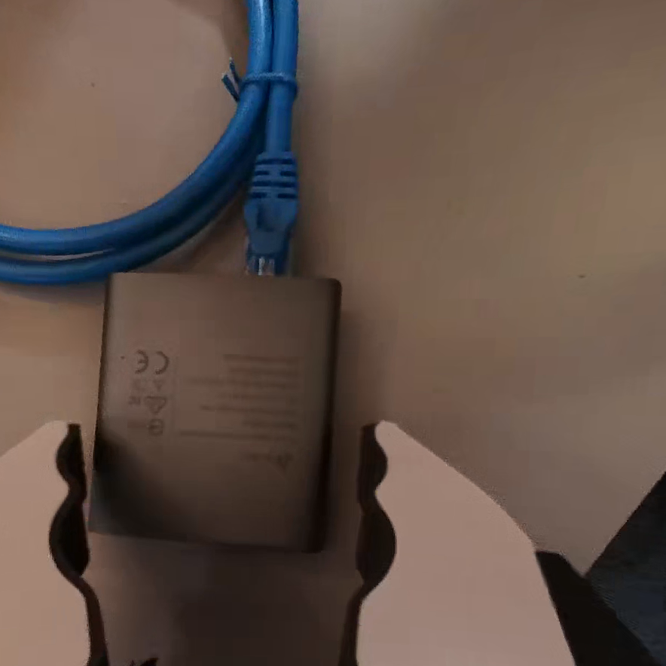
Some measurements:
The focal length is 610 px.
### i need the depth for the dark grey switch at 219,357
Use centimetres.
About 13.1 centimetres

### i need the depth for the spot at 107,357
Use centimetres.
About 13.0 centimetres

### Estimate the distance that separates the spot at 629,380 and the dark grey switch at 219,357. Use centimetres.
About 9.4 centimetres

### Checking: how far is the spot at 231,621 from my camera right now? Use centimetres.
About 13.3 centimetres

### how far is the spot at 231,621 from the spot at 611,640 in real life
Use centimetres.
About 8.6 centimetres

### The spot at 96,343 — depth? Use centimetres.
About 15.1 centimetres

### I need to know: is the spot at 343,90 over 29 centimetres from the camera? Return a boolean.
False

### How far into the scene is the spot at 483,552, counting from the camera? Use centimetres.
About 9.1 centimetres

